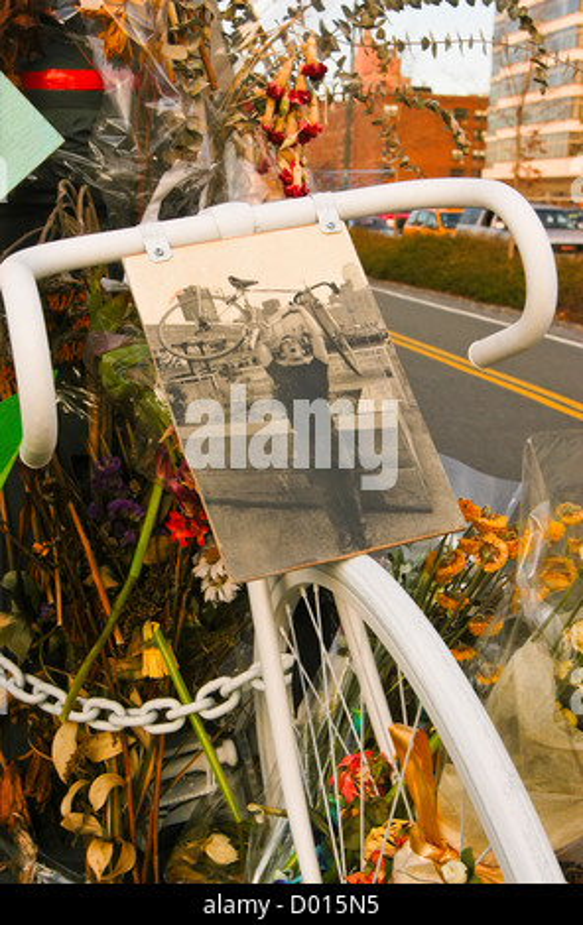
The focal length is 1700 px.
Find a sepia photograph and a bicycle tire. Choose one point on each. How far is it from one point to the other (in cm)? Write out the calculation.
Sepia photograph: pixel (290, 400), depth ~ 144.1 cm
Bicycle tire: pixel (432, 695), depth ~ 126.2 cm
Offset across the image ~ 24.9 cm
Depth offset = 144.1 - 126.2 = 17.9 cm
Total distance = sqrt(offset across the image**2 + depth offset**2) = sqrt(24.9**2 + 17.9**2) = 30.7 cm
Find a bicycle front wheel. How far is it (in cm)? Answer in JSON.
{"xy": [381, 742], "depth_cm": 156.8}
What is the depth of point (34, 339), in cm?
131.6
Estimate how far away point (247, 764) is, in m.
1.943
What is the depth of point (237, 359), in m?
1.438
